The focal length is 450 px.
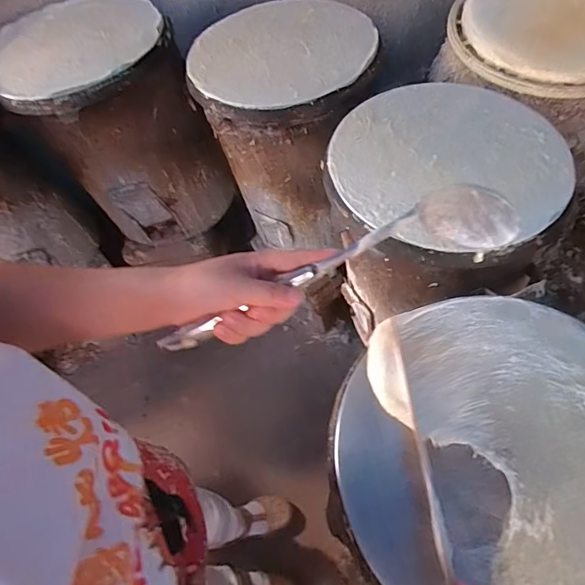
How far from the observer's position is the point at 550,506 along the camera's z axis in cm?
44.4

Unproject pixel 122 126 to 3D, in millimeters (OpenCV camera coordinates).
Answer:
(-369, -369, 1013)

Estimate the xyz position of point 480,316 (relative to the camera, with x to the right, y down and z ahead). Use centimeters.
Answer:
(24.7, 3.1, 56.3)

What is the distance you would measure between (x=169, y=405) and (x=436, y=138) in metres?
1.18

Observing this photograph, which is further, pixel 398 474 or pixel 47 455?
pixel 398 474

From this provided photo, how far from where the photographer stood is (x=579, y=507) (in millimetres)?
439

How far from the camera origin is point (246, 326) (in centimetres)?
39.6

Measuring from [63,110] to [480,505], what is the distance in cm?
99.7

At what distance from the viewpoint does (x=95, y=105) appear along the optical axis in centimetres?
95.6

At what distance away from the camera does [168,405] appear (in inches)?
59.08

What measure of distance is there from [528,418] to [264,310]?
1.080 feet

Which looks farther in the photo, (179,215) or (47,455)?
(179,215)

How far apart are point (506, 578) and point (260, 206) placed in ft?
2.82

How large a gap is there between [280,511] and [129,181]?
945mm

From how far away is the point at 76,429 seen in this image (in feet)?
1.06

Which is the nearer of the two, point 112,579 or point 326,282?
point 112,579

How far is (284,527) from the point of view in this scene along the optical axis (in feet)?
4.10

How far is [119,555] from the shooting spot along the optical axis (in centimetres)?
29.7

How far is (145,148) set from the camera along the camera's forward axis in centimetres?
106.7

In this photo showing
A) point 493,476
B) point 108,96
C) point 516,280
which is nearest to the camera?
point 493,476

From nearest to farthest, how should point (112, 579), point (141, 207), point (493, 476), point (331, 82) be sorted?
point (112, 579) → point (493, 476) → point (331, 82) → point (141, 207)

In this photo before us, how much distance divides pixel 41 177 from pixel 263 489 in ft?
3.31

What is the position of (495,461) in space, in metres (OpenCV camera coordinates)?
(0.219, 0.180, 0.471)
